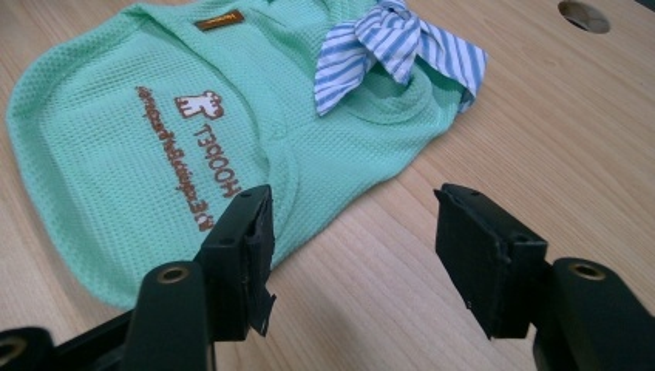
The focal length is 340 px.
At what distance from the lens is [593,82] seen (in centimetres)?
25.9

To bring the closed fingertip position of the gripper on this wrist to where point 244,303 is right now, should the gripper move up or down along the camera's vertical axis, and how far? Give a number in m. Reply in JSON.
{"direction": "down", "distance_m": 0.019}

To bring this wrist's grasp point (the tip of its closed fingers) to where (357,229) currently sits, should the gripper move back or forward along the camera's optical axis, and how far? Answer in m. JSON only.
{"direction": "forward", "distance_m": 0.052}

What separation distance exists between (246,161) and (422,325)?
11.3cm

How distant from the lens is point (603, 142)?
22.6 cm

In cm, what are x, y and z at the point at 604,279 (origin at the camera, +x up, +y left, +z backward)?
(-1.7, -5.1, -6.1)

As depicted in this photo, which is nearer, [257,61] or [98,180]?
[98,180]

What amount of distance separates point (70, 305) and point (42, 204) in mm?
45

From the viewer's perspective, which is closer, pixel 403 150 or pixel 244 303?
pixel 244 303

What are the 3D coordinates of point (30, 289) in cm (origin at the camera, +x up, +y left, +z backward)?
(-4.1, 11.5, -13.0)

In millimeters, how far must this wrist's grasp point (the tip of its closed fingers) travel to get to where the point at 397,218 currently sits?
65

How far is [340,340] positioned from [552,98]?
0.227m

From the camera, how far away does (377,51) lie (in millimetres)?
178

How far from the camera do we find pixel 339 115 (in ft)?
0.623

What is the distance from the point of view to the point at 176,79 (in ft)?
0.626

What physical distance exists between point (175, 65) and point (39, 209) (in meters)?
0.103

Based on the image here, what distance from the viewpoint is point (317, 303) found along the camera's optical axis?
0.473 feet

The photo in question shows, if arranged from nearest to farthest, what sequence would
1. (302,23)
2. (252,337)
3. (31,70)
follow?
(252,337)
(31,70)
(302,23)

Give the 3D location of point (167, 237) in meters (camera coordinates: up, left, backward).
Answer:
(-0.022, 0.069, -0.144)

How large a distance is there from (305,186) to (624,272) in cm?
17.5

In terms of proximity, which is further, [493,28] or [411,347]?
[493,28]

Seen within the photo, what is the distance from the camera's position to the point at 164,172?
0.521ft

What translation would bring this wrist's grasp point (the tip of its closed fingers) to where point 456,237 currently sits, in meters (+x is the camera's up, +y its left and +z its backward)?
(-0.007, -0.025, 0.024)

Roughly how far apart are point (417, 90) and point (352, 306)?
0.125 m

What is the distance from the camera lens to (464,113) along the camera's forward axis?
219 mm

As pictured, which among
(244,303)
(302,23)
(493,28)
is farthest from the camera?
(493,28)

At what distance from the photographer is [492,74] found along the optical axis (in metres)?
0.243
